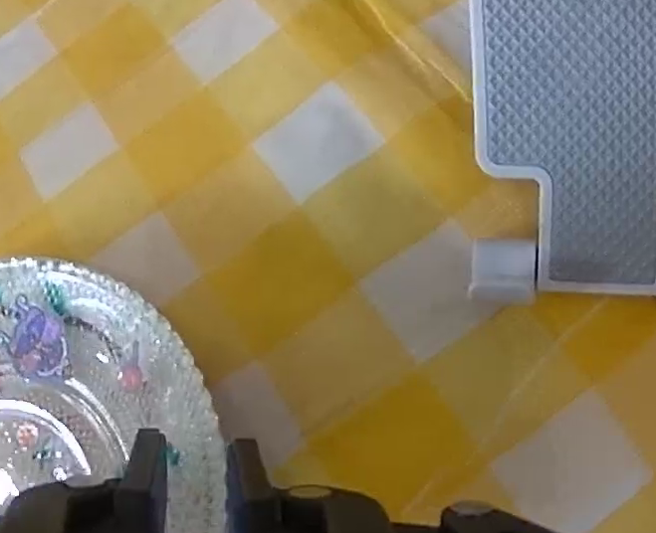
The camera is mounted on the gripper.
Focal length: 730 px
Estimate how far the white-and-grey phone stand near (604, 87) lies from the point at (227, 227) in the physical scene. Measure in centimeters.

10.8

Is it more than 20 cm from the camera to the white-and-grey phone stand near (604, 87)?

No.

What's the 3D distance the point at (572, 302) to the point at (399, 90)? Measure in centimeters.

7.7

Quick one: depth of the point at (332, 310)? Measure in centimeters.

19.1

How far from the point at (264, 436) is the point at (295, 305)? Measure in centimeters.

3.5

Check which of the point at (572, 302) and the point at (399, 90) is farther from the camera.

point at (399, 90)

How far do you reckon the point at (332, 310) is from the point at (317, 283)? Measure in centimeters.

0.9

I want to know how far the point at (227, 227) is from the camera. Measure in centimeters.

20.7

